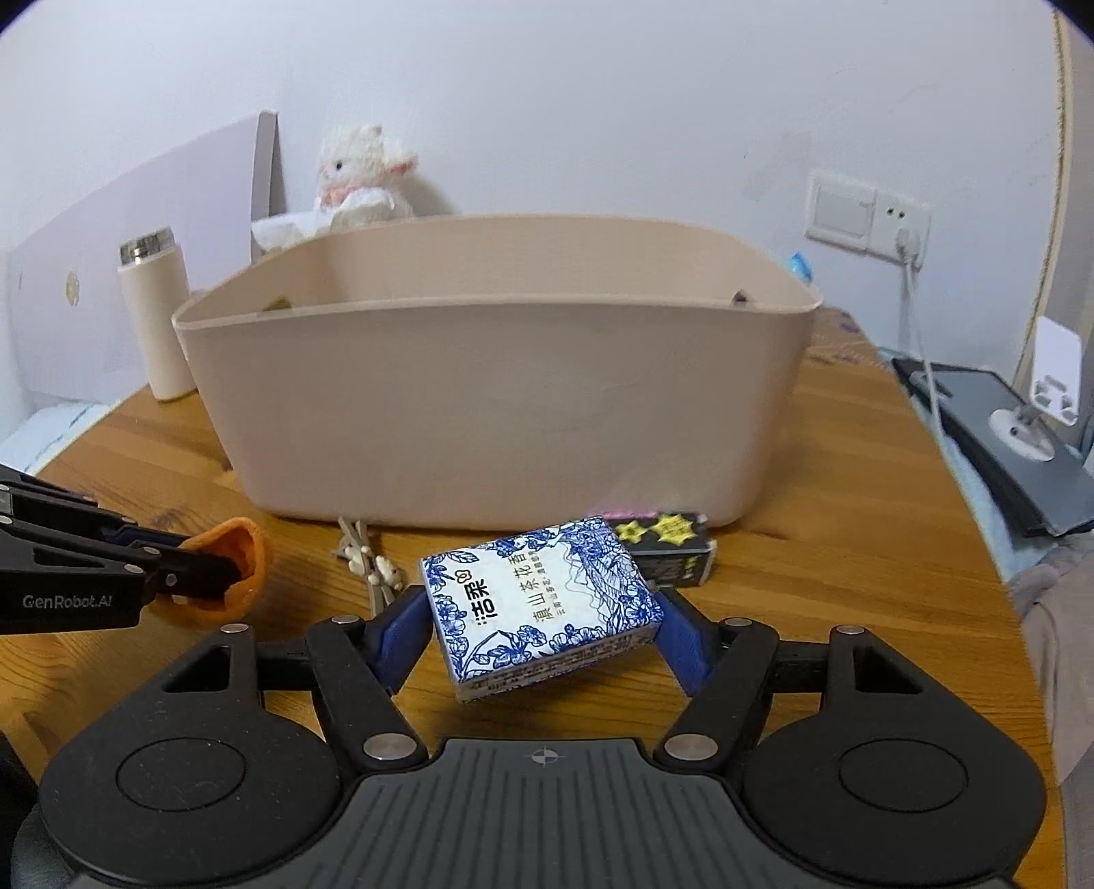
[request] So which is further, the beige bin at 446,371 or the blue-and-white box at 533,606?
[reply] beige bin
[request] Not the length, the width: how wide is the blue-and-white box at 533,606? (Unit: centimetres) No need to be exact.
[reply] 5
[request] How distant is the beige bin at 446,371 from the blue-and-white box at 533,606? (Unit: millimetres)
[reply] 91
